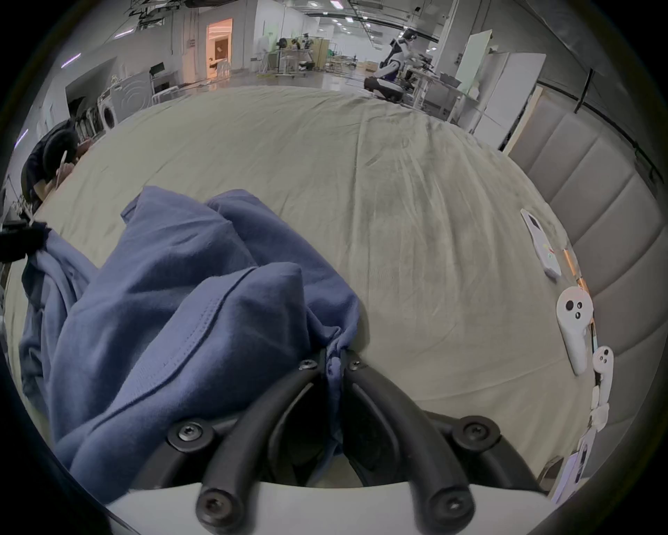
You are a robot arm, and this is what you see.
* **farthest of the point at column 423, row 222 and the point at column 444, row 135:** The point at column 444, row 135
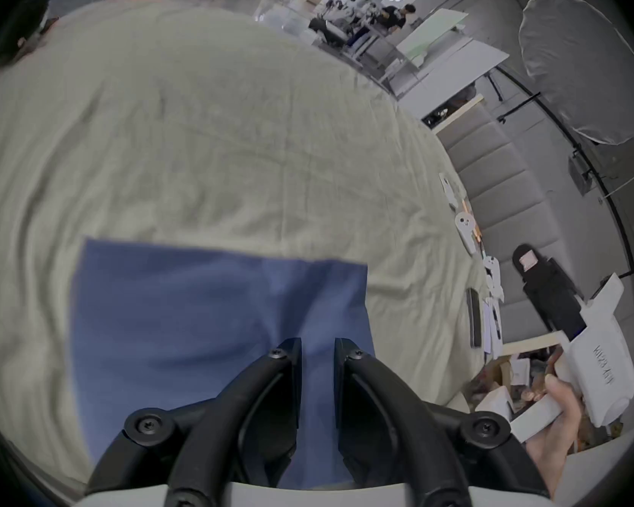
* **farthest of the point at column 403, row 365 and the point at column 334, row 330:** The point at column 403, row 365
